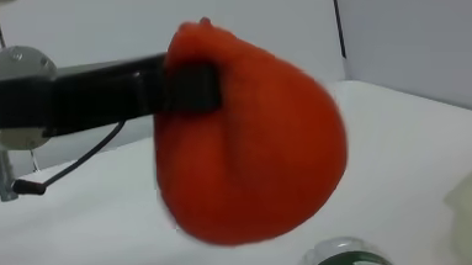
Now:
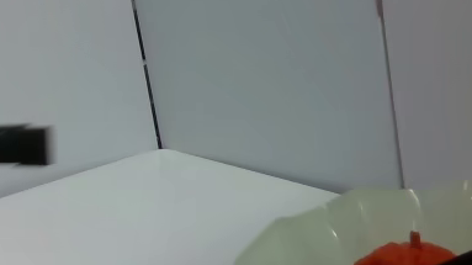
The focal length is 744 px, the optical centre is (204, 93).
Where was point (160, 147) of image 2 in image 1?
[349, 77]
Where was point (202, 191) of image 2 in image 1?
[397, 124]
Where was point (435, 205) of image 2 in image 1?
out of view
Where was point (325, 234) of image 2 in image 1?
out of view
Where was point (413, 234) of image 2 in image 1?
out of view
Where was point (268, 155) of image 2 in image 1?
[469, 88]
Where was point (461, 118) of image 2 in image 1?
out of view
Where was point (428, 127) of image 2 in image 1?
out of view
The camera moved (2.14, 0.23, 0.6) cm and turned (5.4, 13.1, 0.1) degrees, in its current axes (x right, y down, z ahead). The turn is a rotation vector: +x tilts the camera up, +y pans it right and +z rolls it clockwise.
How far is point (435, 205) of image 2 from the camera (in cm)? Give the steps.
In image 1: out of view, so can't triangulate
Estimated depth ≈ 50.5 cm
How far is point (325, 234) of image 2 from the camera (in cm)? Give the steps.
In image 1: out of view, so can't triangulate
Estimated depth ≈ 49.7 cm
